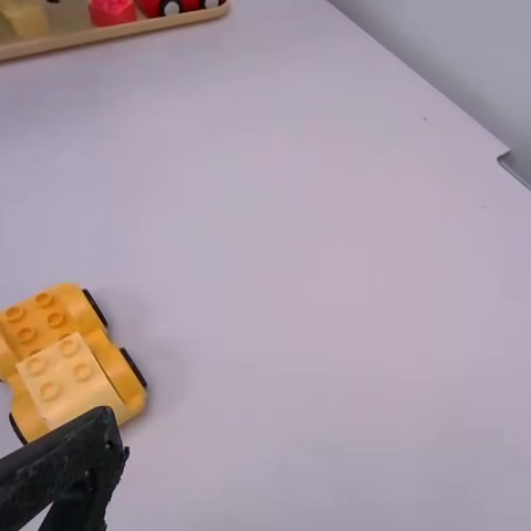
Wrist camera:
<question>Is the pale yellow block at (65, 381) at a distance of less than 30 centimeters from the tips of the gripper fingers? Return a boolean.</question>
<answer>true</answer>
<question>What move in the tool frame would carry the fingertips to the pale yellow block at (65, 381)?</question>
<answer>left by 13.0 centimeters, down by 6.8 centimeters and forward by 9.5 centimeters</answer>
